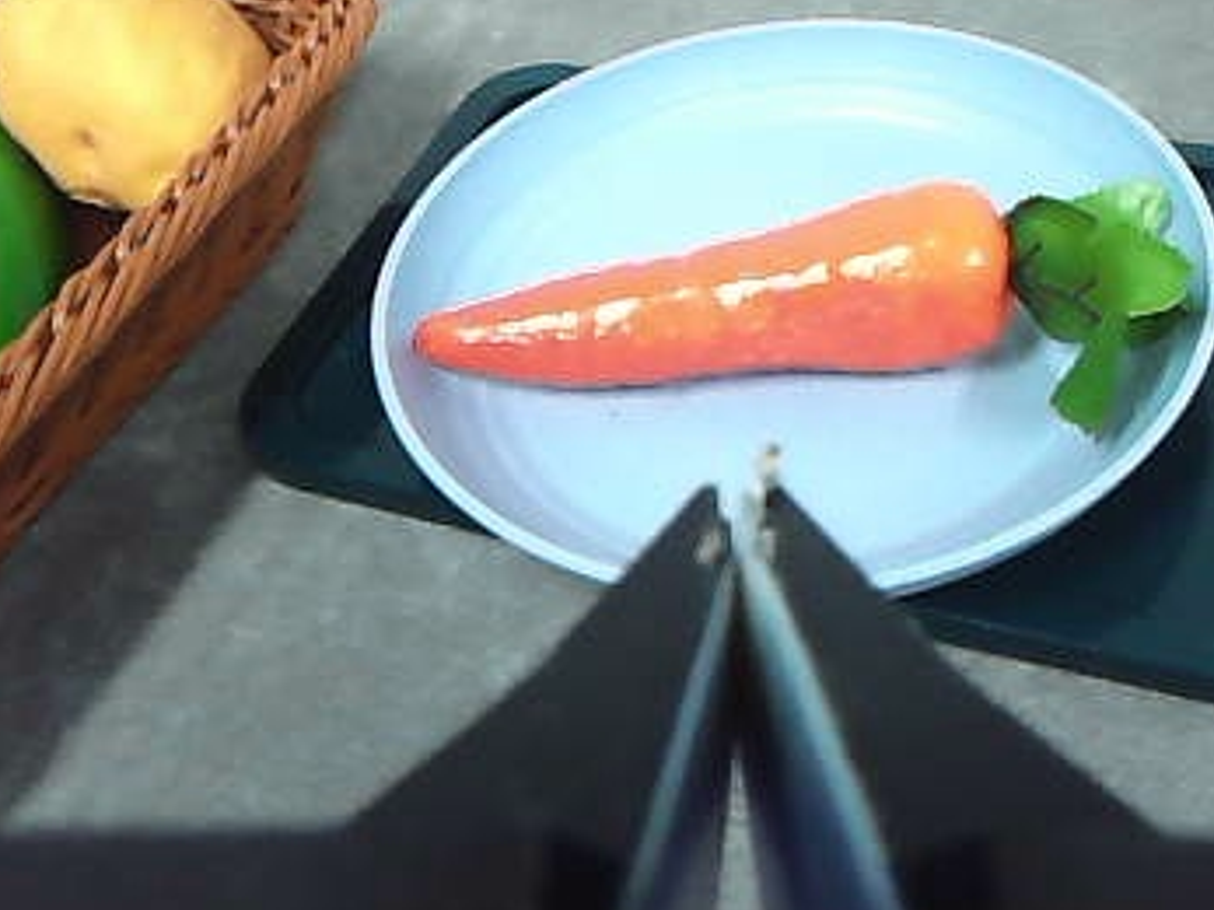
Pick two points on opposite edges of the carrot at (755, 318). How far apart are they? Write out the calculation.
Actual size ≈ 11.7 cm
Edges: (511, 380), (1010, 255)
Apparent size = √((1010 - 511)² + (380 - 255)²) = 514 px
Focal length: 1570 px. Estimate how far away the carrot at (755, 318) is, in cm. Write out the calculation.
Distance = focal length · actual size / apparent size = 1570 · 11.7 / 514 = 35.7 cm
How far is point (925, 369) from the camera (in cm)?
35.8
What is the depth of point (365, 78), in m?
0.496
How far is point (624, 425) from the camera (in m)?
0.362
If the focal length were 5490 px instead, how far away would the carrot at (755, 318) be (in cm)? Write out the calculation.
Distance = focal length · actual size / apparent size = 5490 · 11.7 / 514 = 125.0 cm
